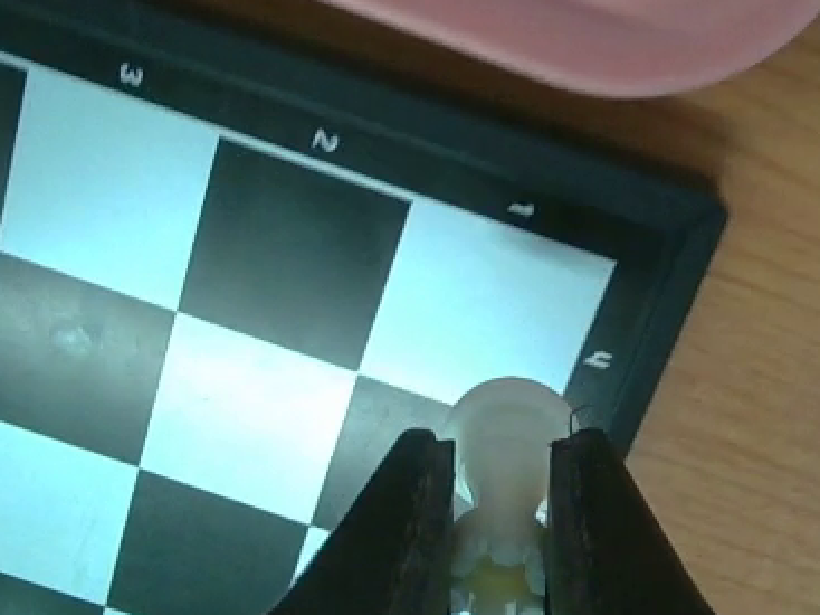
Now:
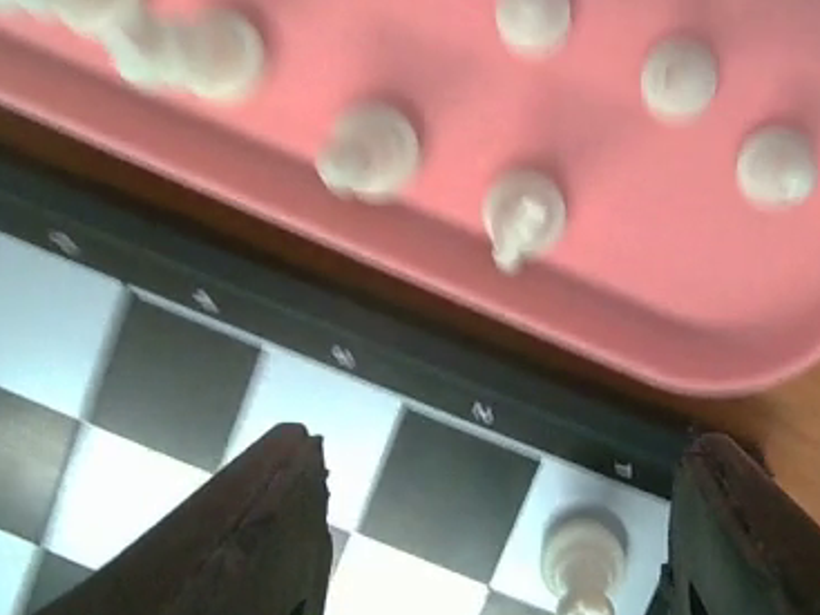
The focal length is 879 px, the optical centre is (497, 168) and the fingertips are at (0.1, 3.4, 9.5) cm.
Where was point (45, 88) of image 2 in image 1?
out of view
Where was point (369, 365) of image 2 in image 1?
[171, 87]
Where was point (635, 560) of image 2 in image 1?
[545, 328]
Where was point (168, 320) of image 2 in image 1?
out of view
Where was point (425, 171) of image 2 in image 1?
out of view
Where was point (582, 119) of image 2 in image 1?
out of view
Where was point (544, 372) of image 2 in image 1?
[407, 84]
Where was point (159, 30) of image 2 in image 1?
out of view
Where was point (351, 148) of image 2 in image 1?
out of view
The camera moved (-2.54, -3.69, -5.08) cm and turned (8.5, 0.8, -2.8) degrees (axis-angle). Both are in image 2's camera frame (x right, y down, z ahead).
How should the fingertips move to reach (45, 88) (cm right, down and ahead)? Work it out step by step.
In image 1: out of view, so can't triangulate
Depth ≈ 18.9 cm
Right of the camera = (x − centre x) × depth / focal length = (45 − 497) × 18.9 / 879 = -9.7 cm
Down from the camera = (y − centre y) × depth / focal length = (88 − 168) × 18.9 / 879 = -1.7 cm
Offset = (right, down, depth) − fingertips = (-9.7, -1.7, 18.9) − (0.1, 3.4, 9.5) = (-9.8, -5.1, 9.4) cm
Between the fingers? no
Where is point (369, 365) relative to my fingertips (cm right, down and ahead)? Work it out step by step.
In image 1: (171, 87)
Lens distortion: small
Without the rotation = (171, 87) rotated by (-8.5, -0.8, 2.8) degrees = (159, 201)
Disparity in x = 159 − 369 = -210 px
Pixels from centre = 159 − 497 = -338 px
Depth = (focal length × move right − pixels from centre × move ahead) / disparity = (879 × (-2.54) − (-338) × (-5.08)) / (-210) = (-2232.66 − 1717.04) / (-210) = -3949.7 / (-210) = 18.8 cm
Right of the camera = (x − centre x) × depth / focal length = (369 − 497) × 18.8 / 879 = -2.7 cm
Down from the camera = (y − centre y) × depth / focal length = (365 − 168) × 18.8 / 879 = 4.2 cm
Offset = (right, down, depth) − fingertips = (-2.7, 4.2, 18.8) − (0.1, 3.4, 9.5) = (-2.8, 0.8, 9.3) cm
Between the fingers? no
